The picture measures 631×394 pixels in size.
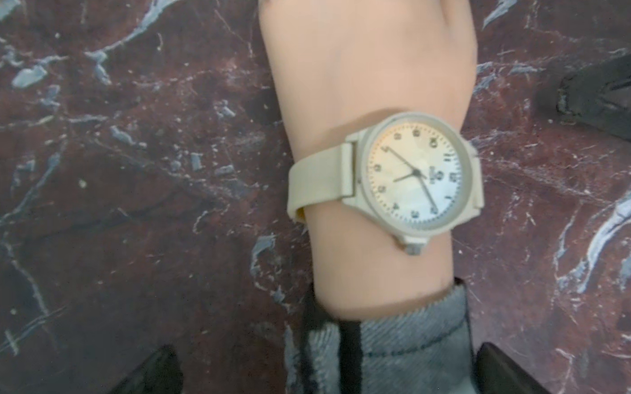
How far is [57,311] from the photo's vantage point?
0.389 ft

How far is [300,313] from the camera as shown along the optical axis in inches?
4.88

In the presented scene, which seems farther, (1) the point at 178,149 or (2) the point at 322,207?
(1) the point at 178,149

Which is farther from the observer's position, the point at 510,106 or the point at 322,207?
the point at 510,106

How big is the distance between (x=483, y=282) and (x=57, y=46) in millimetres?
205

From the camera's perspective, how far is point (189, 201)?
0.411ft

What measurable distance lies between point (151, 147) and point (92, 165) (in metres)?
0.023

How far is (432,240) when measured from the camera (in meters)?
0.083

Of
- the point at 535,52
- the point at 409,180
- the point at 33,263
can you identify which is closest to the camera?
the point at 409,180

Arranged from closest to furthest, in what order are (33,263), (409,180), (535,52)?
(409,180)
(33,263)
(535,52)

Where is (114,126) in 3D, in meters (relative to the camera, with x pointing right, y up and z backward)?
(-0.083, 0.028, -0.126)

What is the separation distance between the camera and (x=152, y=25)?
0.430 feet

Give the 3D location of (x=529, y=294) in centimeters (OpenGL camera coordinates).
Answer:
(9.4, -4.0, -13.1)

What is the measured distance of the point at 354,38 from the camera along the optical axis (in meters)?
0.094

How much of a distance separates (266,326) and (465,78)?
115 mm

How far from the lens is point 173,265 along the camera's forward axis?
0.402 feet

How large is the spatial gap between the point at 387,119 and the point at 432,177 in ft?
0.062

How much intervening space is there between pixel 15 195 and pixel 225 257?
0.084 m

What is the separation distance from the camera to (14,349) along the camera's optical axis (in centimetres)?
11.6

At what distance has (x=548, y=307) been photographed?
13.1cm

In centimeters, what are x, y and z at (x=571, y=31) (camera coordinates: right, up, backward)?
(12.9, 7.8, -14.5)

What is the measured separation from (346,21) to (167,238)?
102mm
